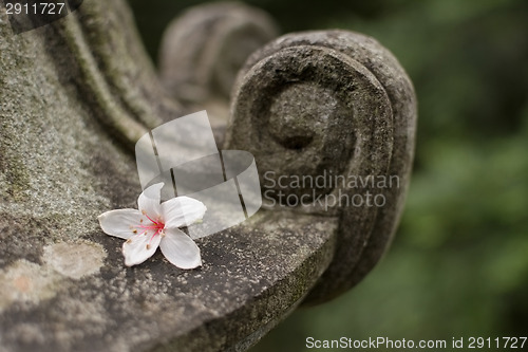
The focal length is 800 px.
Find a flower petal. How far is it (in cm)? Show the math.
Pixel: (120, 222)
Edges: (99, 223), (139, 221)
Span in pixels = sqrt((139 - 99)**2 + (223 - 221)**2) = 40 px
Actual span ~ 2.0 cm
Depth = focal length * actual span / span in pixels = 800 * 2.0 / 40 = 40.0 cm
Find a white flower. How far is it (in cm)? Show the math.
Pixel: (156, 228)
Edges: (99, 222), (195, 243)
Span in pixels = sqrt((195 - 99)**2 + (243 - 222)**2) = 98 px
Actual span ~ 4.9 cm
Depth = focal length * actual span / span in pixels = 800 * 4.9 / 98 = 40.0 cm
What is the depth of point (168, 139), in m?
0.47
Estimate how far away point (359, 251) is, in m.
0.45
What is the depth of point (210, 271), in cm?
38.6
